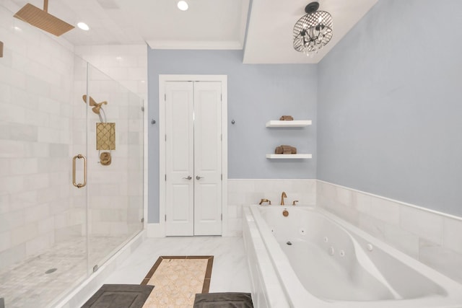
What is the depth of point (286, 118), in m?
2.62
